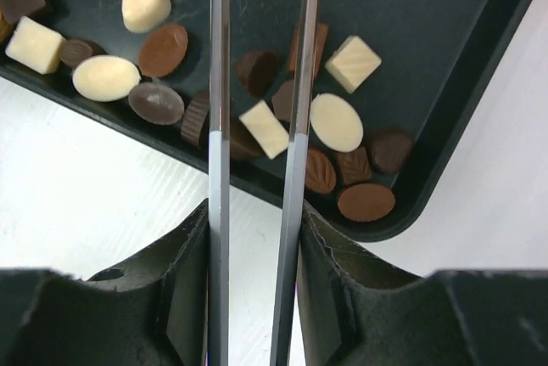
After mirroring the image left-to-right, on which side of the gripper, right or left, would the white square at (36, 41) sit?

right

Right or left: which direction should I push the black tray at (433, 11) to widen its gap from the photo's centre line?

right

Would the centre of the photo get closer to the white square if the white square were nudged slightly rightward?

yes

